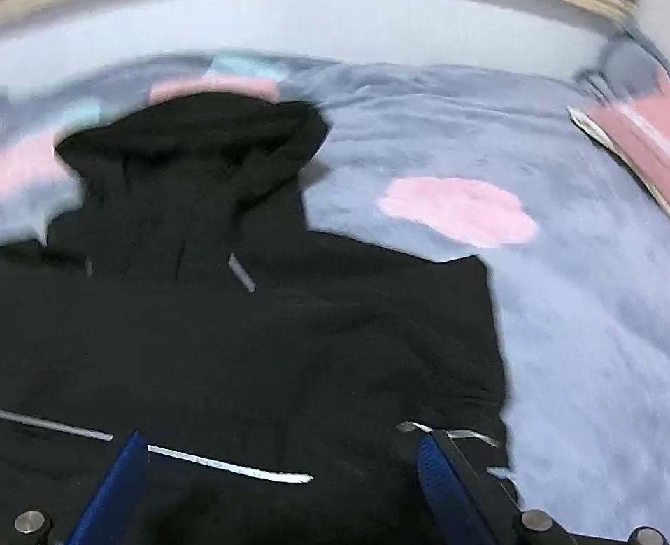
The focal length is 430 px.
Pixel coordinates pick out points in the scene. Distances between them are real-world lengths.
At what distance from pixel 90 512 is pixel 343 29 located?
838 mm

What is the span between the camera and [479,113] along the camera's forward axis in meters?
0.590

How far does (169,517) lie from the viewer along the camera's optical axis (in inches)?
5.99

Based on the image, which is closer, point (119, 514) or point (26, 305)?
point (119, 514)

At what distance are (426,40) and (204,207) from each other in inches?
25.56

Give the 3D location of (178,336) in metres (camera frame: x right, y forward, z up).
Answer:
(-0.090, 0.233, -0.036)

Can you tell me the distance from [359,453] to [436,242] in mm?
213

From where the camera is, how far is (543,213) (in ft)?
1.331

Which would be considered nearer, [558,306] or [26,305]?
[26,305]

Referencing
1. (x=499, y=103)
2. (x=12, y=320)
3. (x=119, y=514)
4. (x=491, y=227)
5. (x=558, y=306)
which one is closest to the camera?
(x=119, y=514)

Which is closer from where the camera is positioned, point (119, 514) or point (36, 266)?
point (119, 514)

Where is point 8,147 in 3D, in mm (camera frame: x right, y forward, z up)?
(-460, 467, 197)

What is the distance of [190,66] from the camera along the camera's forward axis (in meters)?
0.677

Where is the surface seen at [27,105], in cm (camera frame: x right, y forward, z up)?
(-56.6, 61.5, 34.1)

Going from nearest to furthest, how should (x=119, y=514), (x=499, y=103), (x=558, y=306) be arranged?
(x=119, y=514) → (x=558, y=306) → (x=499, y=103)

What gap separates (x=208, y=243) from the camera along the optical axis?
0.966ft

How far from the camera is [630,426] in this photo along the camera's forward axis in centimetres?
22.1

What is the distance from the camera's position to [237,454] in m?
0.182

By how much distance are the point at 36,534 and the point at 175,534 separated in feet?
0.364

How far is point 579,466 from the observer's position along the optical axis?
200mm

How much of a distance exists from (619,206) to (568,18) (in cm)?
52.5

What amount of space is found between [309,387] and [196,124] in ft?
0.970

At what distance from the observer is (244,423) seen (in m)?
0.195
